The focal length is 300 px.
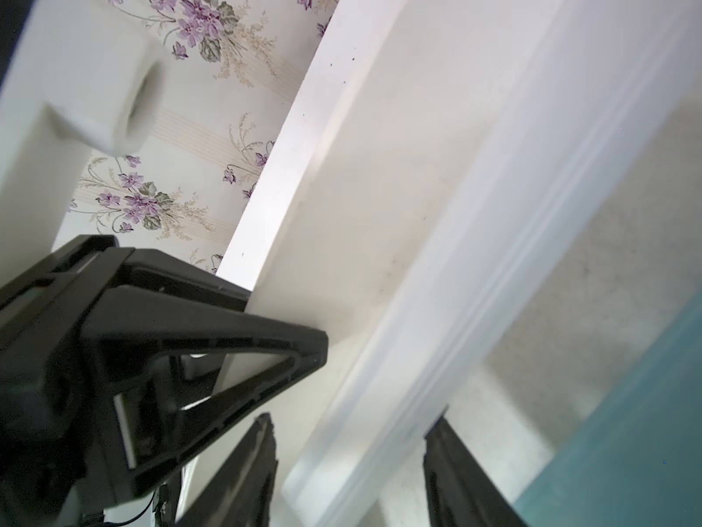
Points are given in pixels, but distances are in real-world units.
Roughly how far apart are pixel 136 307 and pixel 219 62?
0.378m

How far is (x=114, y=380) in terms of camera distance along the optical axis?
0.081m

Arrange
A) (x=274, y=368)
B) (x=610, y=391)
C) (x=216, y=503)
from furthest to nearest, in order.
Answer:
1. (x=274, y=368)
2. (x=610, y=391)
3. (x=216, y=503)

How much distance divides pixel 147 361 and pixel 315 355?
2.22 inches

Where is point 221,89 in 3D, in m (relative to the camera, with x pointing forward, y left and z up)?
(0.375, 0.168, 0.209)

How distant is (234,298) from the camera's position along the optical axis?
11.8 cm

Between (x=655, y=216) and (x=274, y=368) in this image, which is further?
(x=274, y=368)

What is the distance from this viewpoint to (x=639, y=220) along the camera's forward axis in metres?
0.089

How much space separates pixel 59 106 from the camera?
0.237 feet

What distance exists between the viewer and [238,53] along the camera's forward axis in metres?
0.361

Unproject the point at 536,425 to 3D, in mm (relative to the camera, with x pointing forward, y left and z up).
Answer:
(97, -60, -49)

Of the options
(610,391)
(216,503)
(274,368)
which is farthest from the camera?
(274,368)

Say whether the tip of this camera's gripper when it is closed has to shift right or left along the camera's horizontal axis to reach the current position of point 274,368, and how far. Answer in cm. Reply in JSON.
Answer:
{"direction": "left", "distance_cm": 2.8}

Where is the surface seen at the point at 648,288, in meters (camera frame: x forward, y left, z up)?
(0.085, -0.083, -0.007)

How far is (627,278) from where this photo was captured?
0.089 m

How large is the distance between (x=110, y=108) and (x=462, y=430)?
14.9 cm

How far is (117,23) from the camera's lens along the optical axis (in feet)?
0.244

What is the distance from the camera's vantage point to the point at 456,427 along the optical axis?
0.381 ft

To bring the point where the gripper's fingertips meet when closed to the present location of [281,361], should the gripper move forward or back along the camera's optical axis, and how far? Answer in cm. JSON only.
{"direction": "forward", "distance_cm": 2.1}

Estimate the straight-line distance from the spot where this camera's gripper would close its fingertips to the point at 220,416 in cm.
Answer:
4.6

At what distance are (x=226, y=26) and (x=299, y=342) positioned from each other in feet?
1.278

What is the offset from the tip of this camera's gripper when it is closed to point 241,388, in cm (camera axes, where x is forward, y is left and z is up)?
(1.5, 4.0, 0.7)

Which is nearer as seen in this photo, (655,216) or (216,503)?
(216,503)

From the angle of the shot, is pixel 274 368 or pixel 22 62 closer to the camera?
pixel 22 62

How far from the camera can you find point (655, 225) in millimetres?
86

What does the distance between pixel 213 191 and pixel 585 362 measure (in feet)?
1.531
